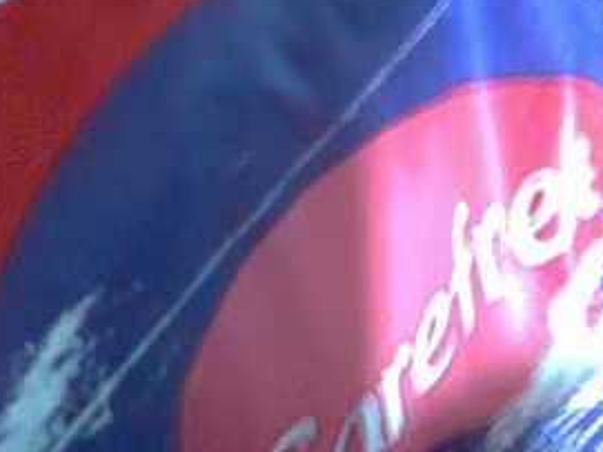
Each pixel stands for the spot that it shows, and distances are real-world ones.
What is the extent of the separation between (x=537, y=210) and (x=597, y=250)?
0.013 metres

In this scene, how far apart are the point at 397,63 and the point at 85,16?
0.081 ft

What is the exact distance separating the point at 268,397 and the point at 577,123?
0.039 m

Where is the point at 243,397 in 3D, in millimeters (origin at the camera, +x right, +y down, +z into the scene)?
(-4, 13, 56)

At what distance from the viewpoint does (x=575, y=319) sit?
0.074 meters

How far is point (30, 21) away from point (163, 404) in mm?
31

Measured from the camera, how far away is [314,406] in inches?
2.26

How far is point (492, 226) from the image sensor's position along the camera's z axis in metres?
0.064

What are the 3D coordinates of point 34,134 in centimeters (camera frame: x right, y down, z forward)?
(-2.0, -0.7, 5.3)

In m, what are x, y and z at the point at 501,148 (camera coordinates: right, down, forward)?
(0.017, -0.007, 0.063)

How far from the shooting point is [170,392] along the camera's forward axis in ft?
0.179

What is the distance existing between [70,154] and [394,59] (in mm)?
26

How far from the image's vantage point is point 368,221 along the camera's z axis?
57 mm

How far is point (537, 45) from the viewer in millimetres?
65

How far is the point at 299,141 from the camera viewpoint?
5.5cm

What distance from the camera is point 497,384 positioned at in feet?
0.220

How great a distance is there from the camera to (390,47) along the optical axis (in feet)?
0.186

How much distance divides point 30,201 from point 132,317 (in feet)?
0.038
